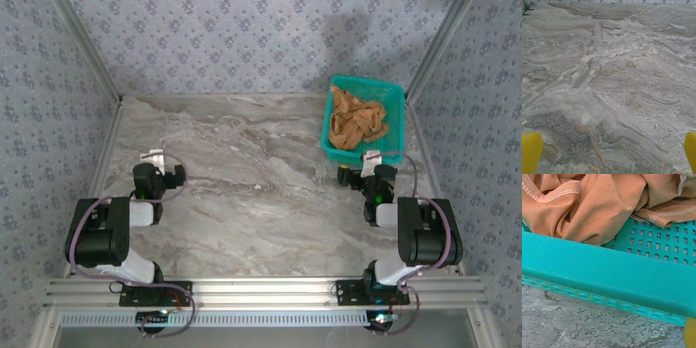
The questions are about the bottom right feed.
**Question:** Where is the t-shirt @ (595, 185) vertically relative to where my hand is pointing, in the wrist camera image? Reply in plain English.
**Answer:** Move 5.6 cm up.

**Question:** The t-shirt @ (595, 185) sideways from the fingers: how far? Reply in plain English.
**Answer:** 0.7 cm to the right, approximately.

**Question:** Along the approach direction, how far must the gripper still advance to reach the t-shirt @ (595, 185)? Reply in plain English.
**Answer:** About 10.0 cm along the axis.

